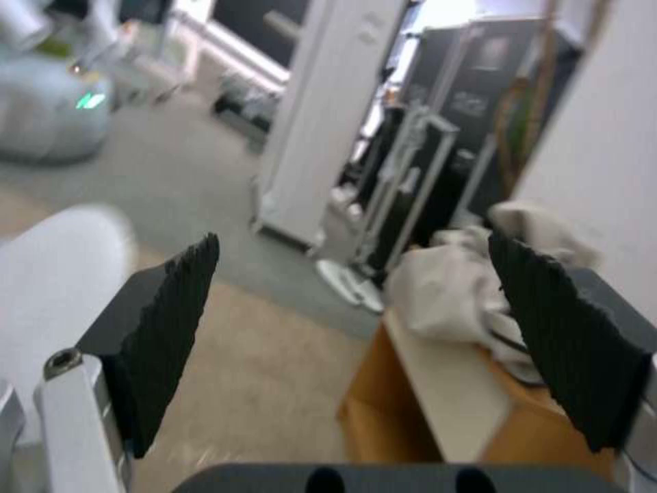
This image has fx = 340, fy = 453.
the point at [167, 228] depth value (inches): 48.9
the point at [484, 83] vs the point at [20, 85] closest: point at [20, 85]
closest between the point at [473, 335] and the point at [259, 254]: point at [473, 335]
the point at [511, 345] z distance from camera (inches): 20.4
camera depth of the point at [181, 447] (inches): 26.7
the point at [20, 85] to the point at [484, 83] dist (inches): 90.1
